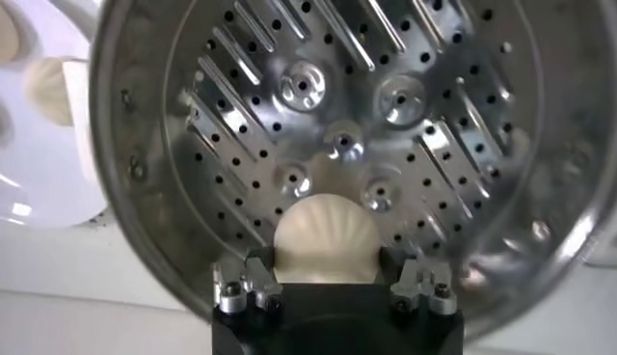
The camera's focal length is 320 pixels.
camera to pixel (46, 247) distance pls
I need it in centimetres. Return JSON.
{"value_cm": 48.1}

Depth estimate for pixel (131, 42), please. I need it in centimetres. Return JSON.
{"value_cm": 17.4}

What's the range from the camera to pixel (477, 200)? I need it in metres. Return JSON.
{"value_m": 0.247}

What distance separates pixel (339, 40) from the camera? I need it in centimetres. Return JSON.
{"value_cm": 21.3}

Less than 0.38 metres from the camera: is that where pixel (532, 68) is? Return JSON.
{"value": true}

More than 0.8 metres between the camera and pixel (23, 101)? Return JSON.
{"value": false}

